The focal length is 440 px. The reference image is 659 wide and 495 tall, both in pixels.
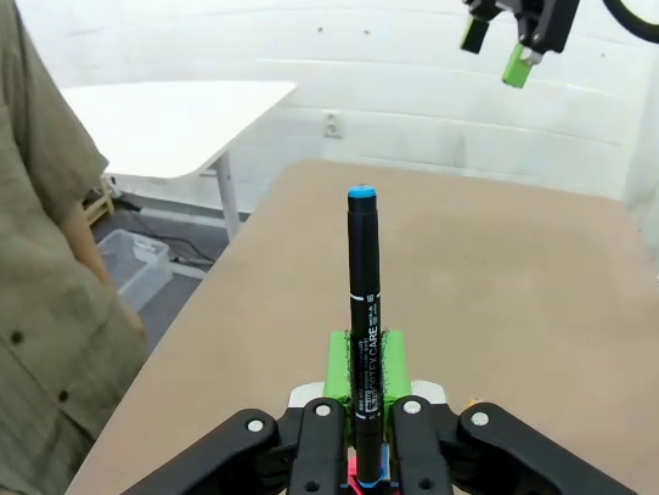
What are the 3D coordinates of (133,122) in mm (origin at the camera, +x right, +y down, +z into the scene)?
(-484, -303, 978)

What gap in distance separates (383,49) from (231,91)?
65.6cm

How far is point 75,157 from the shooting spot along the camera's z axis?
0.501m

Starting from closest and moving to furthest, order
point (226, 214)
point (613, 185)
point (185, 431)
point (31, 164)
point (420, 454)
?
point (420, 454), point (185, 431), point (31, 164), point (226, 214), point (613, 185)

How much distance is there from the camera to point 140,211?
2195 mm

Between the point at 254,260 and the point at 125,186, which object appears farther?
the point at 125,186

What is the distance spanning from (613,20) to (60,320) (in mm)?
1695

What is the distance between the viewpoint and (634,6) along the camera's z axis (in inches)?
42.33

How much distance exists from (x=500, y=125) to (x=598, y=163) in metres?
0.435

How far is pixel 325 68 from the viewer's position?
1.568 meters

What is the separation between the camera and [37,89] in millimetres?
421

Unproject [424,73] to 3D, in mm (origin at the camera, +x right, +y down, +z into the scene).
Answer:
(340, -629, 1482)

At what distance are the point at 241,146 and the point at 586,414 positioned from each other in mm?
1759

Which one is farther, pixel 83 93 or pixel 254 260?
pixel 83 93

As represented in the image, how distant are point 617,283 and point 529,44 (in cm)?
34.5

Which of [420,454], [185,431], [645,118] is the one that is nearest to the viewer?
[420,454]

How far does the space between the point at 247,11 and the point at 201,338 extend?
56.72 inches

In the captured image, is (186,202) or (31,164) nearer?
(31,164)

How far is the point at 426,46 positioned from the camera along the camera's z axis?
1.420 meters

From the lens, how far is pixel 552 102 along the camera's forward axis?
1.402 m

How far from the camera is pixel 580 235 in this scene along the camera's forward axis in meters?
0.564

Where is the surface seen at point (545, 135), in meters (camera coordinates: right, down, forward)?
(0.811, -0.422, 1.488)

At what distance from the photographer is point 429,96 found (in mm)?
1532
